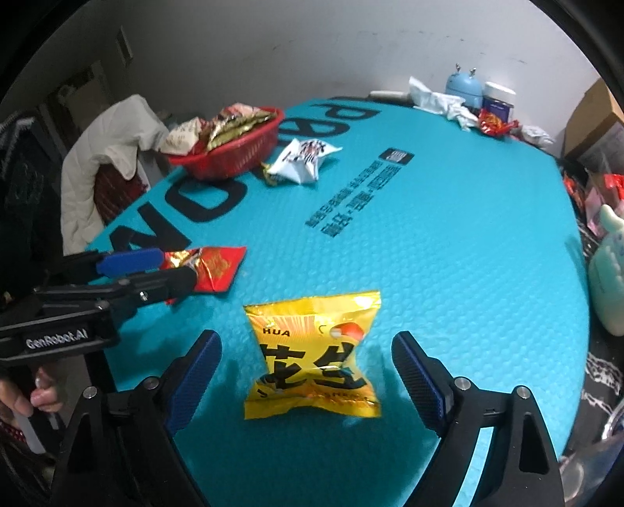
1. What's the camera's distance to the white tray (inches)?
white tray not found
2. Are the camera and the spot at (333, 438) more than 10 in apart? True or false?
false
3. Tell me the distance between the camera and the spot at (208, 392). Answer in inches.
about 5.2 in
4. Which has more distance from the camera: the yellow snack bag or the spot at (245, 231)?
the spot at (245, 231)
